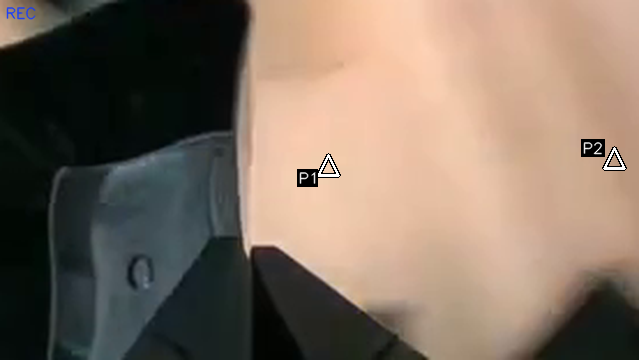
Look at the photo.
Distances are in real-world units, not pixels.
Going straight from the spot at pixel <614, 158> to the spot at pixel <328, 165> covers 131 mm.
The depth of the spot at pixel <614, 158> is 366 mm.
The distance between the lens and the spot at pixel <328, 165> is 341 mm.
